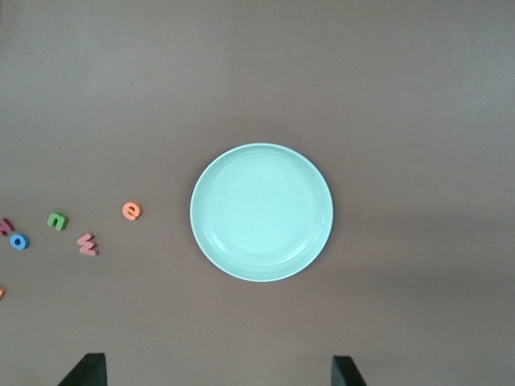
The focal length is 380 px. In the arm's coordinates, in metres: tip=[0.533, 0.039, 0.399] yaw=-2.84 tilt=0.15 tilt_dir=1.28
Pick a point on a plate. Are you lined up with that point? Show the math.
Plate: at (261, 206)
Going straight down, the gripper lands at: (261, 200)
Offset right in the image: about 0.001 m
Offset up in the image: about -0.009 m
Image right, in the arm's axes = (cos(yaw), sin(yaw)) = (cos(-2.84), sin(-2.84)) = (-0.955, -0.297)
Image up, in the arm's axes = (-sin(yaw), cos(yaw)) = (0.297, -0.955)
Move = offset right * image right + offset up * image up = 0.001 * (-0.955, -0.297) + (-0.009) * (0.297, -0.955) = (-0.004, 0.008) m
Goal = tip + move = (0.533, 0.039) + (-0.004, 0.008) = (0.529, 0.047) m
Length of the move = sqrt((-0.004)^2 + 0.008^2) = 0.009 m
Lined up (within 0.02 m)? 0.009 < 0.02, so yes
